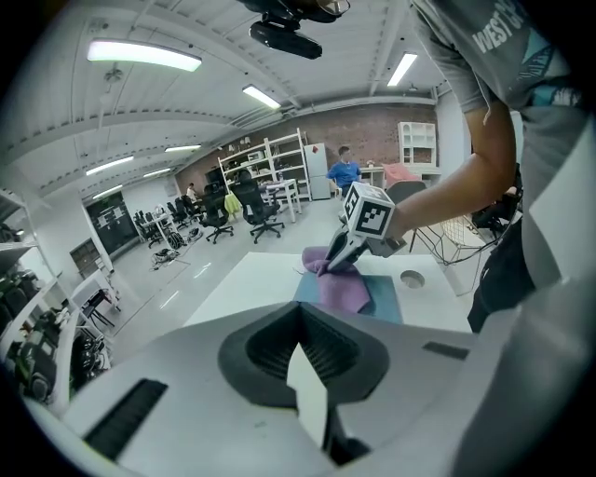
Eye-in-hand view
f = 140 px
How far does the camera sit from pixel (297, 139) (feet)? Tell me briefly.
It's about 11.8 ft away.

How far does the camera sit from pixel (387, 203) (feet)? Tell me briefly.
It's about 0.7 ft away.

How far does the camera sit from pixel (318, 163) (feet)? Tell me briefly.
It's about 11.4 ft away.

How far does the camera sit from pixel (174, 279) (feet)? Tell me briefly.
It's about 5.7 ft away.

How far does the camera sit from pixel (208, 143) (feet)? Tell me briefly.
It's about 13.9 ft away.

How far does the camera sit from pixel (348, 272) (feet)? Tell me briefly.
It's about 1.0 ft away.

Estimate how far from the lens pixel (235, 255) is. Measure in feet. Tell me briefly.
Looks like 6.8 ft.

